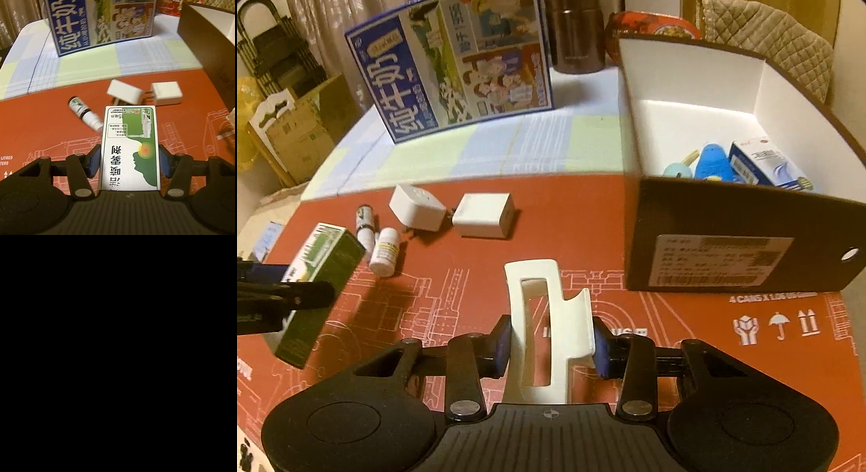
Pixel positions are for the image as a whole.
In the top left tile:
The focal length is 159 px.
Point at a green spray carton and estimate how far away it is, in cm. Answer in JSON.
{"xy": [130, 150], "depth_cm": 13.6}
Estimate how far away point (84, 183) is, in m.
0.07
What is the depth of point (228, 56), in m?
0.27
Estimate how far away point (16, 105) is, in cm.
28.8
